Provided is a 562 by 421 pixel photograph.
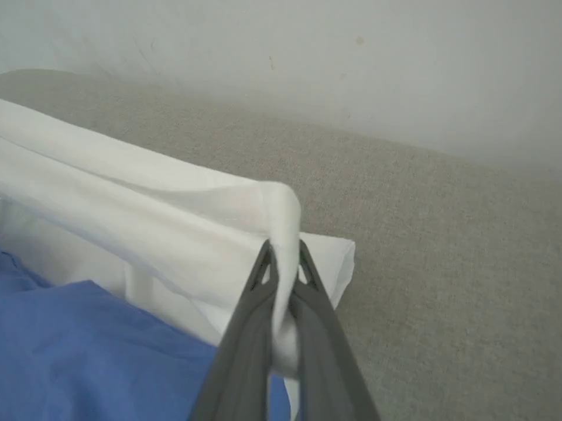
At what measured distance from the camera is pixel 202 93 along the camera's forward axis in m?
0.527

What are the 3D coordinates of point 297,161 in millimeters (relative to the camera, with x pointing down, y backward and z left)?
(-50, -291, -16)

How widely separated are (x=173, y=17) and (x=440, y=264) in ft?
1.566

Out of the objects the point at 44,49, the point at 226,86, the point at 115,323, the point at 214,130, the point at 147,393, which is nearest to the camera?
the point at 147,393

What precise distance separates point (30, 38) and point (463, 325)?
0.895m

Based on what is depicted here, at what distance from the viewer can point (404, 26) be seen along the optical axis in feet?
1.031

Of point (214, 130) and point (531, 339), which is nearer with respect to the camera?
point (531, 339)

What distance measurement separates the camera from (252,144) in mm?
312

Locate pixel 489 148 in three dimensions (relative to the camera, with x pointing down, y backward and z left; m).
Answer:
(-0.086, -0.391, -0.290)

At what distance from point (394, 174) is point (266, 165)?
12.7 centimetres

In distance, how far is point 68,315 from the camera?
0.174 meters

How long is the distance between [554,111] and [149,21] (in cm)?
56.8

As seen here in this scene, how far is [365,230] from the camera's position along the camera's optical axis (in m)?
0.241

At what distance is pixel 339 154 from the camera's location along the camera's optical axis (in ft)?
0.977

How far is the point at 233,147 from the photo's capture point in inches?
12.15

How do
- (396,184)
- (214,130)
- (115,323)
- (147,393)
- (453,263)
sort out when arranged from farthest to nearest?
1. (214,130)
2. (396,184)
3. (453,263)
4. (115,323)
5. (147,393)

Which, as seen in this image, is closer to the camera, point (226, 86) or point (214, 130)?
point (214, 130)

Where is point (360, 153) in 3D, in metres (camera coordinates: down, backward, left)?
(-0.059, -0.299, -0.082)

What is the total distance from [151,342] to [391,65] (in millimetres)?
384

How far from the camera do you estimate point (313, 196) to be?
0.264 meters

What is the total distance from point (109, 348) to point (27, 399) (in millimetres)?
50

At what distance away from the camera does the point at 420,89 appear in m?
0.365

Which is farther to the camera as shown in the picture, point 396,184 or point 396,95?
point 396,95
